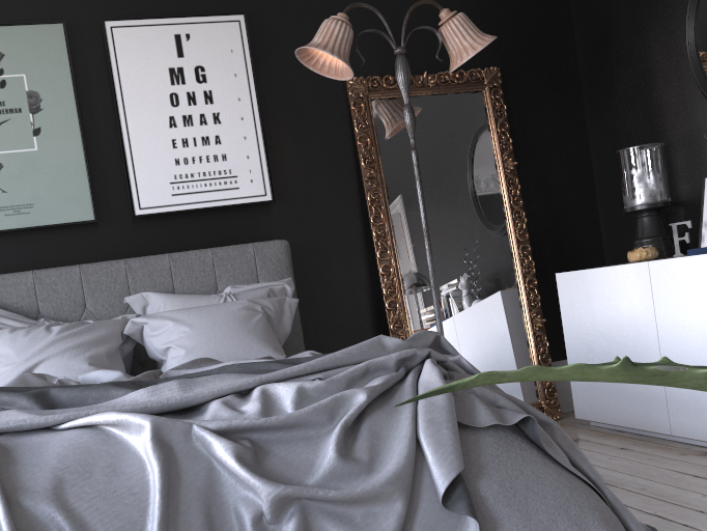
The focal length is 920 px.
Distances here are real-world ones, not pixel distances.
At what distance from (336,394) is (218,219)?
2794 mm

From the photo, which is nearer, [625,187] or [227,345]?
[227,345]

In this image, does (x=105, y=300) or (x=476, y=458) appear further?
(x=105, y=300)

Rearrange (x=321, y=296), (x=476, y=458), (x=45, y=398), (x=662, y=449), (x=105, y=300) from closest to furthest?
(x=476, y=458) < (x=45, y=398) < (x=662, y=449) < (x=105, y=300) < (x=321, y=296)

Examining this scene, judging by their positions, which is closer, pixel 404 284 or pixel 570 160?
pixel 404 284

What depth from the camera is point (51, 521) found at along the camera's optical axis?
2.31 m

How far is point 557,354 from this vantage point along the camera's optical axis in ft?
18.9

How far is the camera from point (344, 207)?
545 centimetres

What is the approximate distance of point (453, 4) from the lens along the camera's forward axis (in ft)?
18.8

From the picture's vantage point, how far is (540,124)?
5.84 metres

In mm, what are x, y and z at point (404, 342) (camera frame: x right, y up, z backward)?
(172, -259, -3066)

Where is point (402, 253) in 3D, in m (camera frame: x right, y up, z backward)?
(0.29, 0.07, -5.41)

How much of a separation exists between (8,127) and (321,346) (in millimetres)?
2046

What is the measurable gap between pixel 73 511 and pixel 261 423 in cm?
54

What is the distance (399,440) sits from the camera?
2542 mm

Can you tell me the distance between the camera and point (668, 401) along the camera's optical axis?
14.1ft

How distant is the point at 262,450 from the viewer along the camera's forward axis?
2.54 meters

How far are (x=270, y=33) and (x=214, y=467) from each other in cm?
348

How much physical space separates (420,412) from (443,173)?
123 inches

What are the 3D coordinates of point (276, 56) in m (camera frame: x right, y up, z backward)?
(-0.44, 1.20, -5.41)

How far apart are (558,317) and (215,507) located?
3.76m

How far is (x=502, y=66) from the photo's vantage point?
5794mm

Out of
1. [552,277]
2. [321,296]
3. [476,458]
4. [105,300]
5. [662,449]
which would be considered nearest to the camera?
[476,458]
